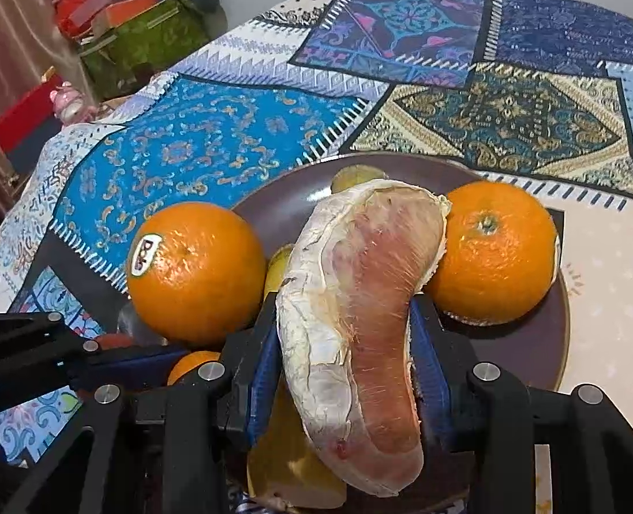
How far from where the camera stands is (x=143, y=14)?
1046 millimetres

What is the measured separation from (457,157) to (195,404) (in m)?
0.22

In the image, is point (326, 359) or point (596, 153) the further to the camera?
point (596, 153)

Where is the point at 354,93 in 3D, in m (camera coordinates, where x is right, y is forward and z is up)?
(0.035, 0.321, 0.159)

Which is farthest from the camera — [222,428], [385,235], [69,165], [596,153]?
[69,165]

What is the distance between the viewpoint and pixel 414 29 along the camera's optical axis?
0.36 m

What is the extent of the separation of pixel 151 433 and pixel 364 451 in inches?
2.15

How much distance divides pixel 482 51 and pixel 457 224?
30.7cm

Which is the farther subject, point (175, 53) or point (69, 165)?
point (175, 53)

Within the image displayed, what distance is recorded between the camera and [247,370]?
0.08 metres

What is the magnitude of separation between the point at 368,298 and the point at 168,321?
86 millimetres

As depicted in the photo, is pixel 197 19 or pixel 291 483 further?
pixel 197 19

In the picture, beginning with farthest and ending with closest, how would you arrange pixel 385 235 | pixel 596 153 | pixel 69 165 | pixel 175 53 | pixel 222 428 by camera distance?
pixel 175 53, pixel 69 165, pixel 596 153, pixel 385 235, pixel 222 428

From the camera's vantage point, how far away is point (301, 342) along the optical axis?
3.73 inches

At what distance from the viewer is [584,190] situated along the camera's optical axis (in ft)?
0.59

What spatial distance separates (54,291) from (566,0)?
655 millimetres

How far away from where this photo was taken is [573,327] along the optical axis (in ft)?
0.46

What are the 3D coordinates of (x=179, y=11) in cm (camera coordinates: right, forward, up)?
(-61.3, 116.8, 101.3)

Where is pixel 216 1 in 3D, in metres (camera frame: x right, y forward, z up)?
(-0.452, 1.186, 1.061)

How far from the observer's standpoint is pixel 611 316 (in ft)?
0.43

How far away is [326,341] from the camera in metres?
0.09

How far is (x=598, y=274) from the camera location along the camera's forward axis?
147 millimetres

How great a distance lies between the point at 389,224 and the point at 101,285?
8.52 inches
